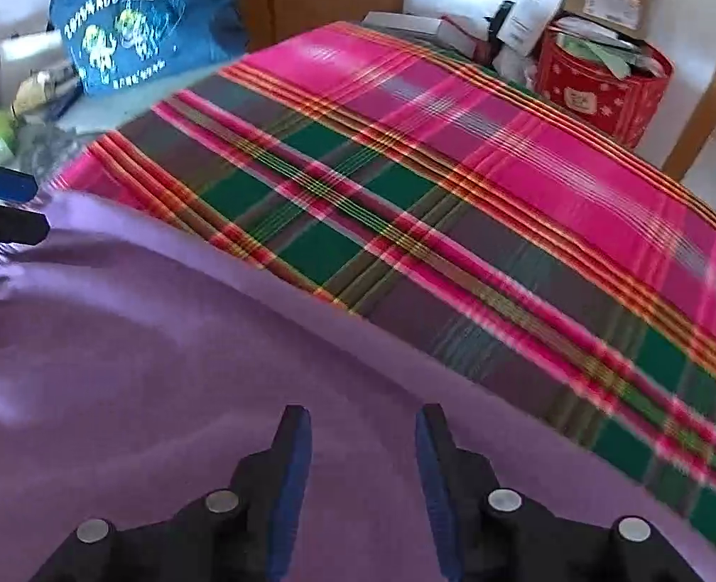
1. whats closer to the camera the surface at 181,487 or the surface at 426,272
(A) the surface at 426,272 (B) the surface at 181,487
B
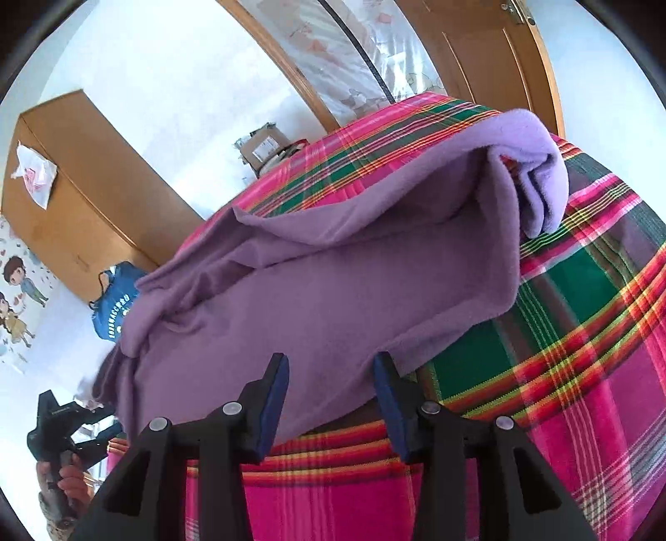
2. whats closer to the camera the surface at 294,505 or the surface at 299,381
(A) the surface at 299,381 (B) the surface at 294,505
B
